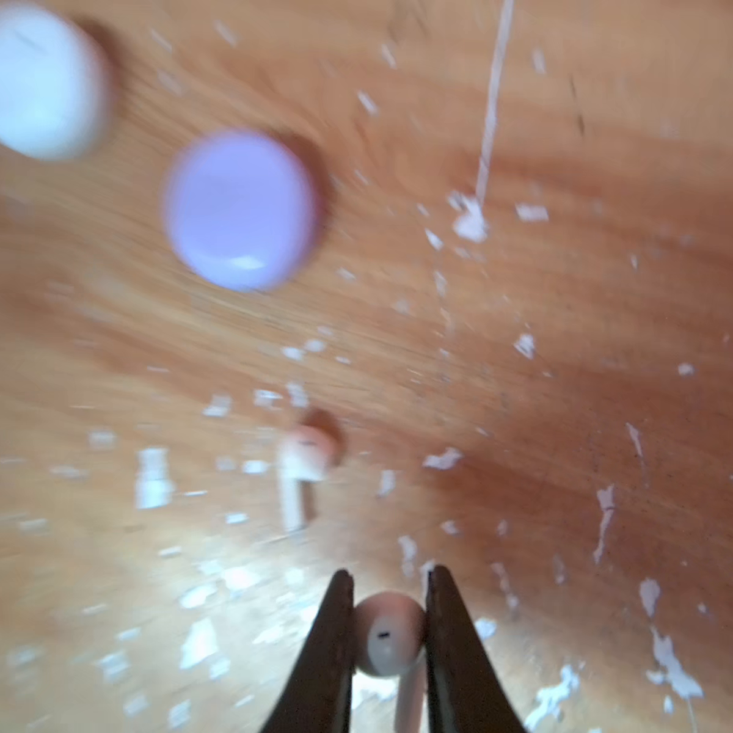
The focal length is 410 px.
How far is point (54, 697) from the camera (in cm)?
14.1
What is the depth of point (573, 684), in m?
0.126
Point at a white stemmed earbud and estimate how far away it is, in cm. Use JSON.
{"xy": [386, 634], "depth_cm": 8.5}
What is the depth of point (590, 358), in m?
0.135
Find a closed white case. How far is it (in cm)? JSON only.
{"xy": [32, 80], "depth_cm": 14.4}
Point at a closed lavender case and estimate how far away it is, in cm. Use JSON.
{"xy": [242, 209], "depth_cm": 13.3}
